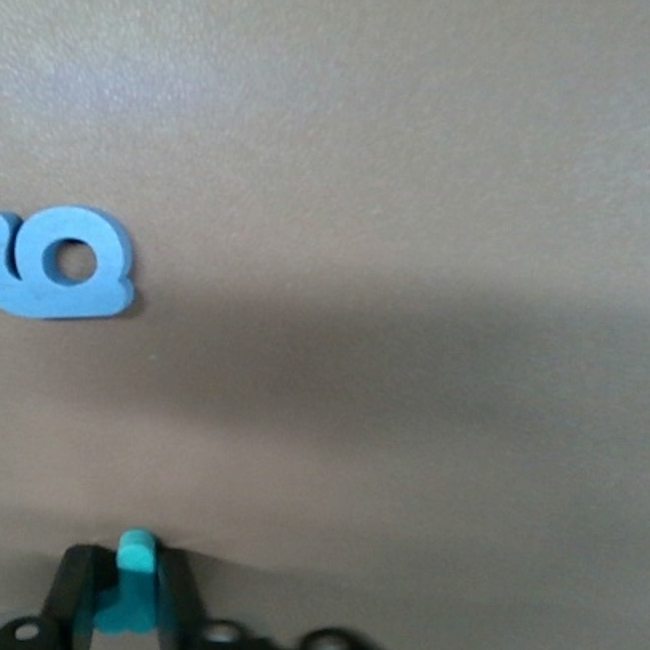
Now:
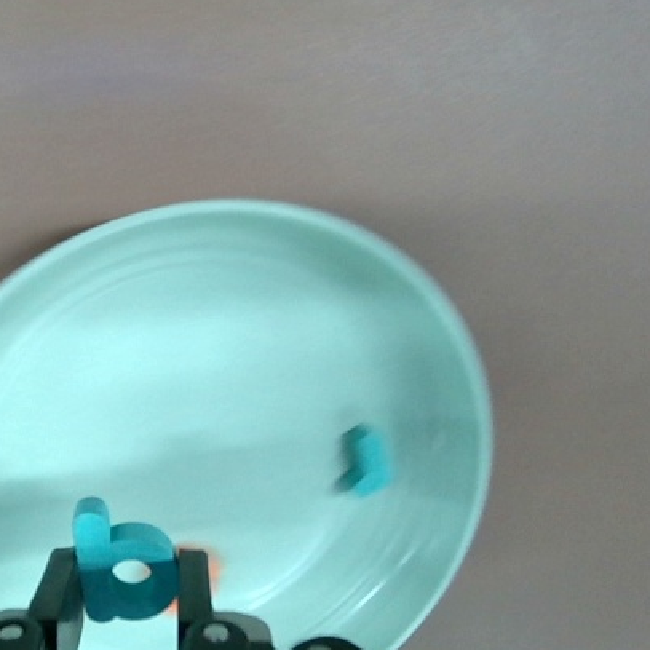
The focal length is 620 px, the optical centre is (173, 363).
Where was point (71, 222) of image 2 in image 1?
out of view
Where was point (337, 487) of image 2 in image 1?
out of view
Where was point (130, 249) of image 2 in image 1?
out of view
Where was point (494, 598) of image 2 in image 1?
out of view
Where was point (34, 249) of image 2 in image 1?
out of view
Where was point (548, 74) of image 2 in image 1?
out of view
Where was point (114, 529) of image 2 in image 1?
moved
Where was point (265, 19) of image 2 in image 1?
out of view
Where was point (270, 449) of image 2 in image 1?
out of view
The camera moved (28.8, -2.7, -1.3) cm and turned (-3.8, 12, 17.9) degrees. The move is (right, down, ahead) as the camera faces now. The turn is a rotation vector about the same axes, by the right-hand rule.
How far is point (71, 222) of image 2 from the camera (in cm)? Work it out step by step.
Match in image 1: out of view, so can't triangulate
Depth: about 19.1 cm
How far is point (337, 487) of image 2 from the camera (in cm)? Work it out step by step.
Match in image 1: out of view, so can't triangulate
Depth: about 23.2 cm
